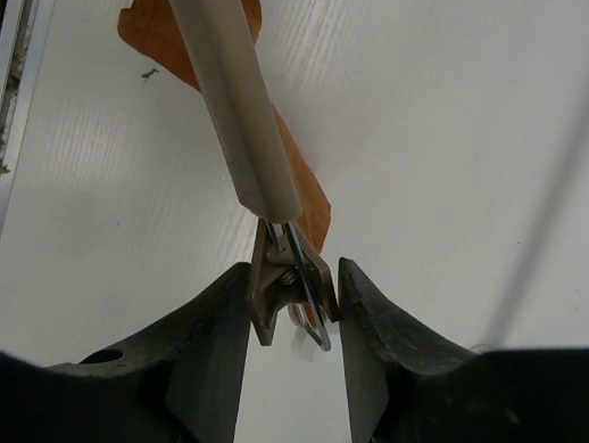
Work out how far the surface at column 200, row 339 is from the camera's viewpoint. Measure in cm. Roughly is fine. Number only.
9

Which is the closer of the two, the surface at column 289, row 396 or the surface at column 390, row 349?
surface at column 390, row 349

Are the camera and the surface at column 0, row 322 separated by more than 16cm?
yes

